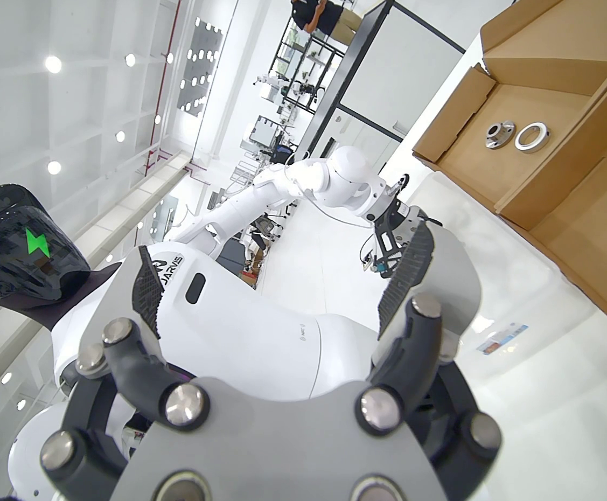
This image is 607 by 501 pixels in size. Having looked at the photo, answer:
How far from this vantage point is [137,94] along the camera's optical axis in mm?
5144

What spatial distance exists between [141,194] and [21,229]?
6.642m

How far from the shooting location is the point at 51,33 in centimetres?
305.5

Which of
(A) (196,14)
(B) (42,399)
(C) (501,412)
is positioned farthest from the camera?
(A) (196,14)

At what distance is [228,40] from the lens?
5504 mm

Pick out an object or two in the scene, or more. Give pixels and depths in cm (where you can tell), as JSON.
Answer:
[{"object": "flanged hub", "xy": [497, 132], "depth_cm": 47.0}, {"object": "flat ring", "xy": [531, 137]}]

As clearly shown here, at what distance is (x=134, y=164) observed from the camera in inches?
233.46

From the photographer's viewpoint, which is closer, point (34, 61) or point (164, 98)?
point (34, 61)

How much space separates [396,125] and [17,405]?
7057mm

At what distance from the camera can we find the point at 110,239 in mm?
5242

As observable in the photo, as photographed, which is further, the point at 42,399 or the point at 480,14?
the point at 42,399

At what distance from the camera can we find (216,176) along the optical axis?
6680 mm

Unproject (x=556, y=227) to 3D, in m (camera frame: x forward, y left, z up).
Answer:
(0.348, -0.341, 0.029)

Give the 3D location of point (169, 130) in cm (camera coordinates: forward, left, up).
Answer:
(627.9, 353.8, 311.6)

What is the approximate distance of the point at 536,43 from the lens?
40.2 centimetres

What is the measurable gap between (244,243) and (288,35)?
16.168 feet

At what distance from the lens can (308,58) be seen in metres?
5.237

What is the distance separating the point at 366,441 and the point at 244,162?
6.615m
